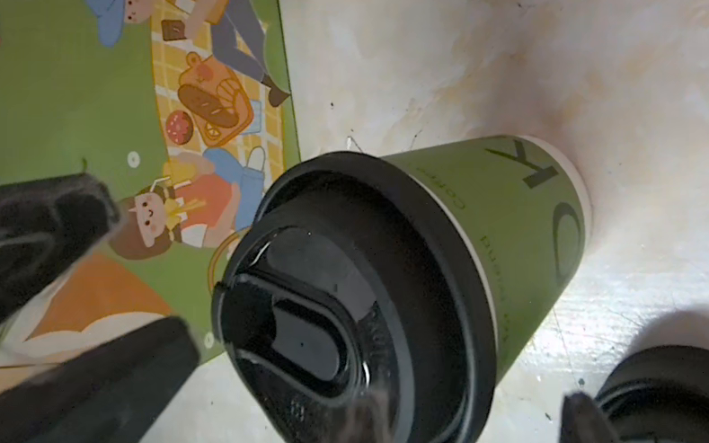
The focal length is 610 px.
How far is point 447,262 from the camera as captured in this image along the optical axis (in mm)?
152

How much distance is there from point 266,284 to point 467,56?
0.135 m

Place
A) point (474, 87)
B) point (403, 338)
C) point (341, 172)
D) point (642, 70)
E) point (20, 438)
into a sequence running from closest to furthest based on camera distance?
point (20, 438), point (403, 338), point (341, 172), point (642, 70), point (474, 87)

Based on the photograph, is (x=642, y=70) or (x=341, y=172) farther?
(x=642, y=70)

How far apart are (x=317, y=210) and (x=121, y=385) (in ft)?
0.199

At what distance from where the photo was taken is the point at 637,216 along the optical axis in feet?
0.735

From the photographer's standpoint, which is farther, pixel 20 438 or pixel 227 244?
pixel 227 244

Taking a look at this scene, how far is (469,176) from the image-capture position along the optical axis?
7.30 inches

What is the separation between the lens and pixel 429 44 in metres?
0.270

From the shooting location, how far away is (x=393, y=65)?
28.9 cm

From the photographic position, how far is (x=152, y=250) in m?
0.302

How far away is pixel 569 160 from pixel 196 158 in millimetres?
178

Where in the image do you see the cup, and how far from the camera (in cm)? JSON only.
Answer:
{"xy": [512, 225], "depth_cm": 18.3}

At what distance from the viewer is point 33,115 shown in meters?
0.264

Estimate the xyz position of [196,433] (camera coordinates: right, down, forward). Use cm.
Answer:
(-10.8, 13.7, 51.1)

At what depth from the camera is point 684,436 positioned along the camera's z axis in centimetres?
19.6

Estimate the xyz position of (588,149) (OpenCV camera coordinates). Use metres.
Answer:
(0.094, -0.027, 0.231)

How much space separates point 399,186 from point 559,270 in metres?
0.077
